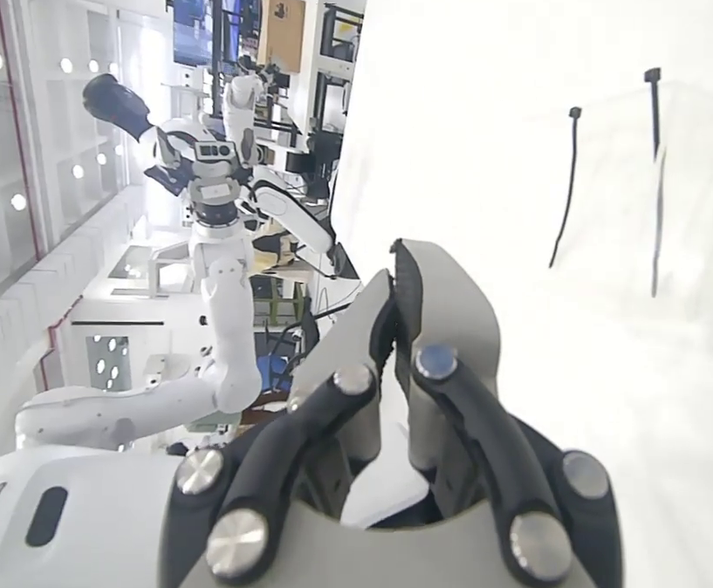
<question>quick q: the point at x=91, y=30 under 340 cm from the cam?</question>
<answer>No</answer>
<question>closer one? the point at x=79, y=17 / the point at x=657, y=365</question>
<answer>I'd say the point at x=657, y=365.</answer>
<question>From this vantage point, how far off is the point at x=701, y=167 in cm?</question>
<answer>Around 14.0 cm.</answer>
